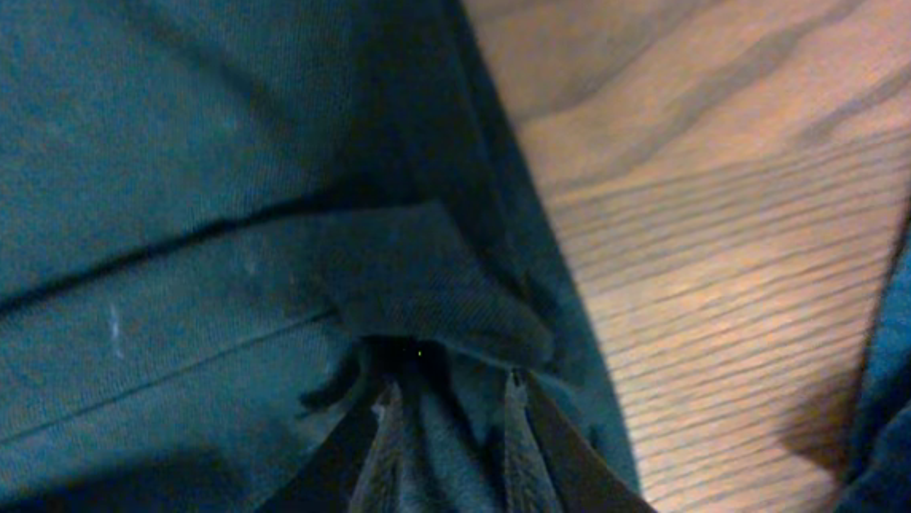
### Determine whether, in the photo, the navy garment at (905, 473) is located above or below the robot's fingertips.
The navy garment at (905, 473) appears below the robot's fingertips in the photo.

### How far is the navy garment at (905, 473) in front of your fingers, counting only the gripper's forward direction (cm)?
2.1cm along the approach axis.

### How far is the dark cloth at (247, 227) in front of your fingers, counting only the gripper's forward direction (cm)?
4.3cm along the approach axis.

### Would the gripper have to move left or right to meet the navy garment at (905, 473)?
Right, as far as I can tell.

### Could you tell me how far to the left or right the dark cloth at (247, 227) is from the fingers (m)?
0.050m to the left.

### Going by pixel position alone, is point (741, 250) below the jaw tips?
No.

